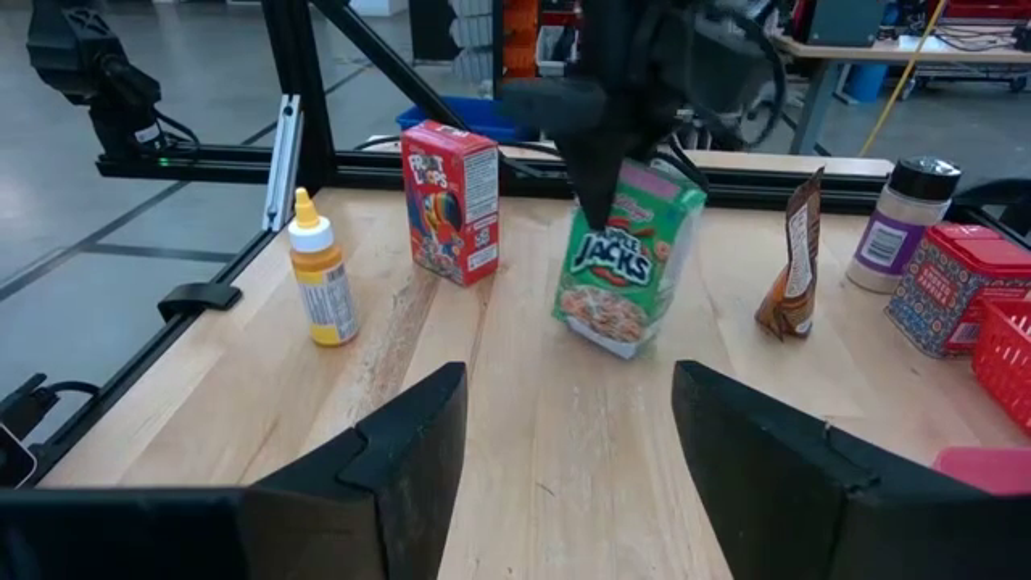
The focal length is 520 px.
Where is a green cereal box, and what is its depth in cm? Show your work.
Location: (624, 260)
Edge pixels: (571, 240), (678, 276)
Size in the image = sqrt((678 - 571)^2 + (276 - 240)^2) = 113 px
Physical size ≈ 7.8 cm
Depth = focal length * physical size / size in the image = 520 * 7.8 / 113 = 35.9 cm
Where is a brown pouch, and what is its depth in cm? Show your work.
Location: (790, 303)
Edge pixels: (780, 337), (806, 183)
Size in the image = sqrt((806 - 780)^2 + (337 - 183)^2) = 156 px
Physical size ≈ 11.9 cm
Depth = focal length * physical size / size in the image = 520 * 11.9 / 156 = 39.7 cm
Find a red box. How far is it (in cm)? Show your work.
Location: (448, 158)
Edge pixels: (448, 125), (453, 280)
Size in the image = sqrt((453 - 448)^2 + (280 - 125)^2) = 155 px
Physical size ≈ 12.9 cm
Depth = focal length * physical size / size in the image = 520 * 12.9 / 155 = 43.3 cm
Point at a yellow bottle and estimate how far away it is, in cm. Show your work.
Location: (316, 255)
Edge pixels: (299, 188), (338, 343)
Size in the image = sqrt((338 - 299)^2 + (343 - 188)^2) = 160 px
Physical size ≈ 11.6 cm
Depth = focal length * physical size / size in the image = 520 * 11.6 / 160 = 37.7 cm
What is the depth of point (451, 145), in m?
0.400
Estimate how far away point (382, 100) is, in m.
3.508
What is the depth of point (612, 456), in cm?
31.4
